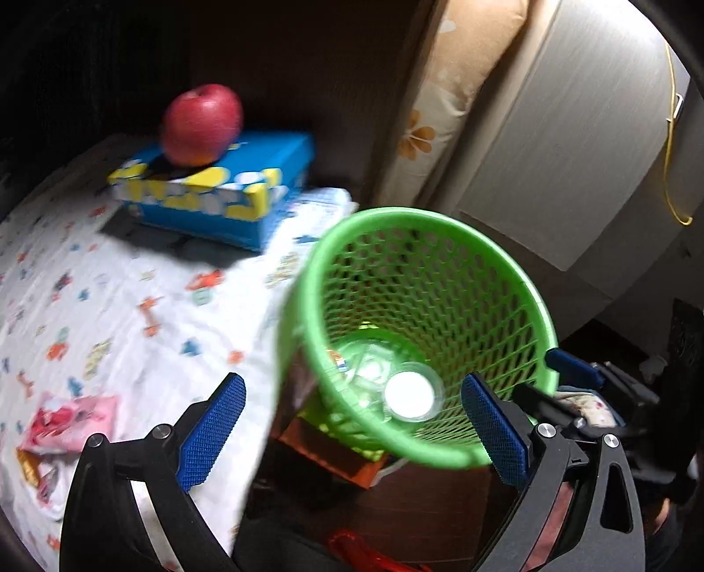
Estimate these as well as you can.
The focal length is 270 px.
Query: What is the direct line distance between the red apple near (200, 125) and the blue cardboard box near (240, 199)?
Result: 86 mm
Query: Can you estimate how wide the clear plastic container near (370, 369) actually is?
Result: 67 mm
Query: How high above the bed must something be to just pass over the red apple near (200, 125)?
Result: 158 mm
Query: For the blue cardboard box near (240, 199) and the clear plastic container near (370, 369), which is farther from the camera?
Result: The clear plastic container
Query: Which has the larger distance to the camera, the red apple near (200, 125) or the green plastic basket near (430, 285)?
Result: The green plastic basket
